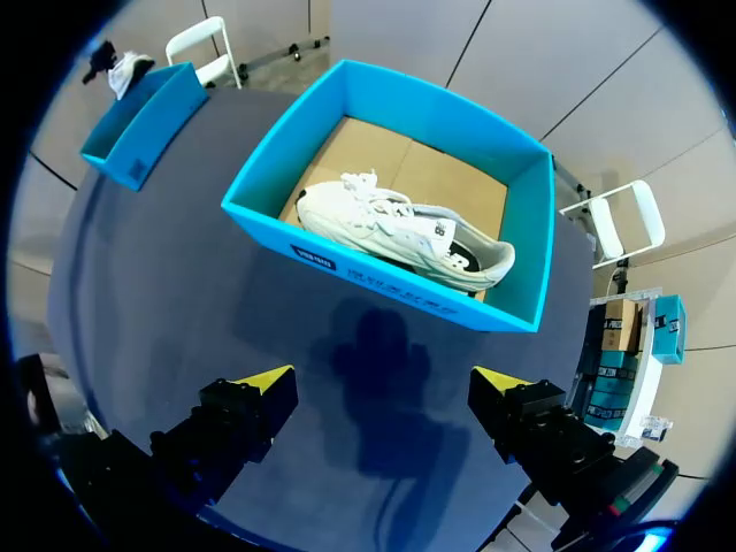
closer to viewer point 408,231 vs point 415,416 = point 408,231
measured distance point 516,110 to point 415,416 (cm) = 186
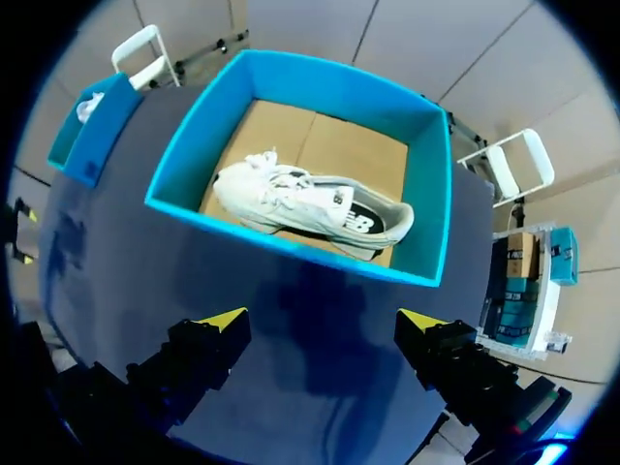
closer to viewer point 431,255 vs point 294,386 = point 431,255
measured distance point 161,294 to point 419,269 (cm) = 44
